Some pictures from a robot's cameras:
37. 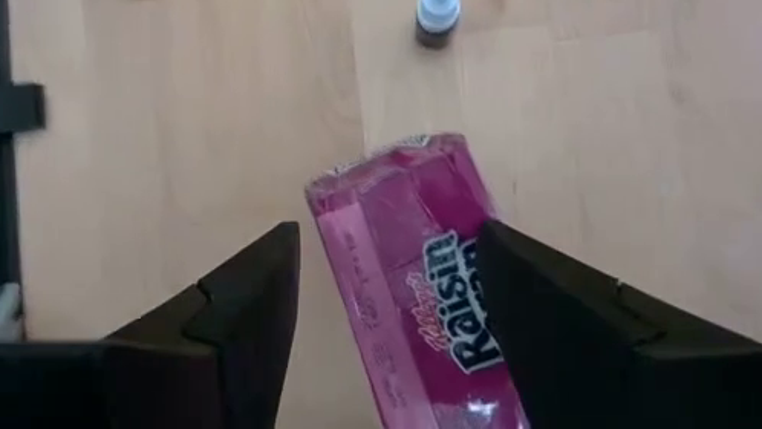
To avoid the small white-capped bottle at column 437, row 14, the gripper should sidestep left.
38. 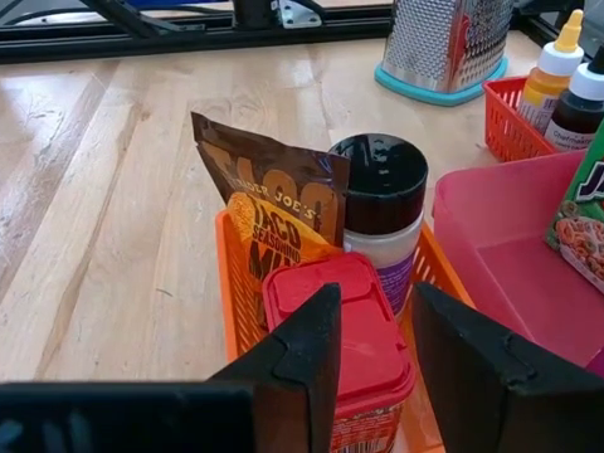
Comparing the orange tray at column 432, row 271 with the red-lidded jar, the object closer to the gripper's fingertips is the red-lidded jar.
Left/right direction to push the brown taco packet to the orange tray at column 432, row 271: right.
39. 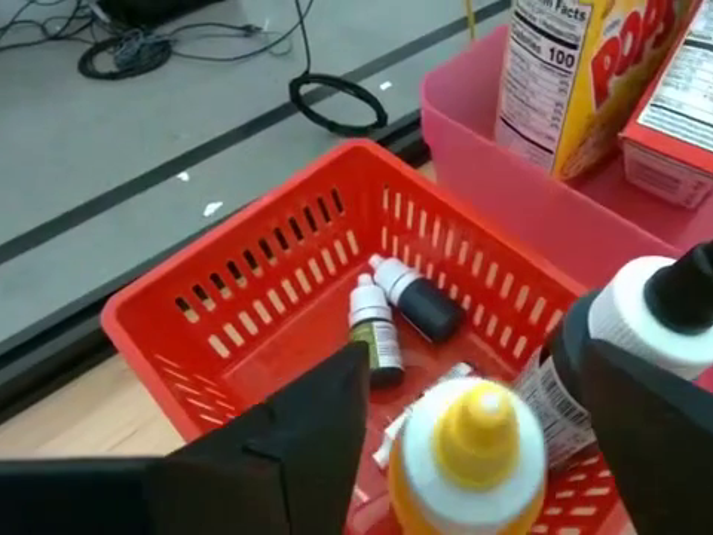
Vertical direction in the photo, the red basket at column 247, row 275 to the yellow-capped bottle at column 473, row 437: down.
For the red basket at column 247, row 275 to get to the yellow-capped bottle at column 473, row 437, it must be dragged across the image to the right.
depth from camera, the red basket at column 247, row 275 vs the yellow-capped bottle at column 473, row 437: farther
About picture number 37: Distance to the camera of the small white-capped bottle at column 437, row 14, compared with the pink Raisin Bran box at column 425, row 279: farther.
